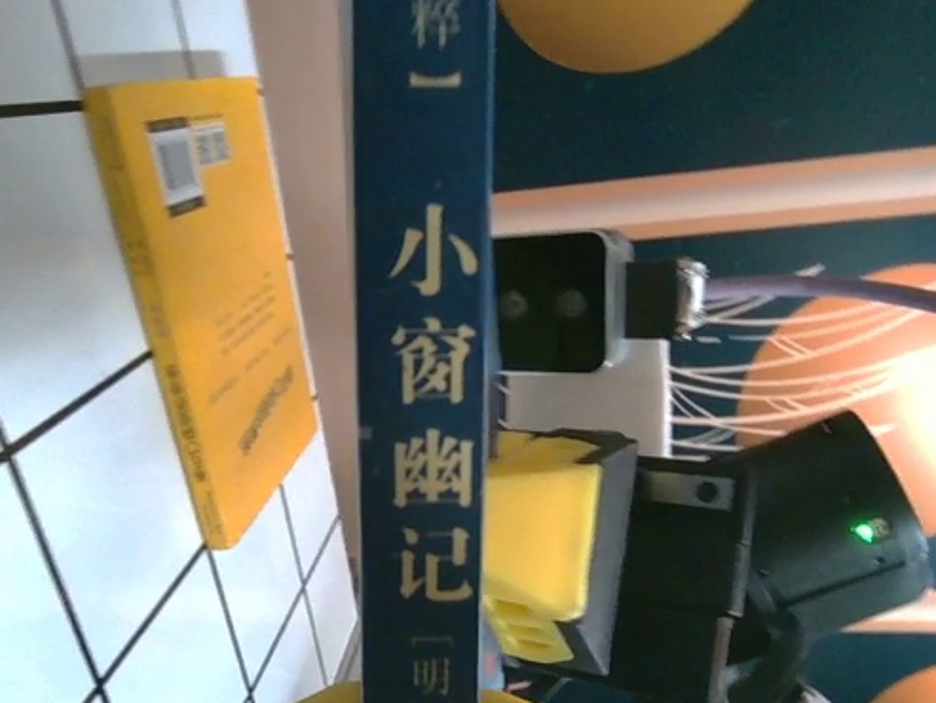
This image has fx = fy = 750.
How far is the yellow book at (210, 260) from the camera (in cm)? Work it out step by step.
True size ≈ 20.7 cm
Edge pixels: (168, 83), (267, 499)
Size in the image = √((267 - 168)² + (499 - 83)²) = 428 px
Distance from the camera = focal length · true size / size in the image = 750 · 20.7 / 428 = 36.3 cm
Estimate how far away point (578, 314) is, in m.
0.224
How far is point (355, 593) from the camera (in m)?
0.609
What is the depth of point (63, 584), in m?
0.269
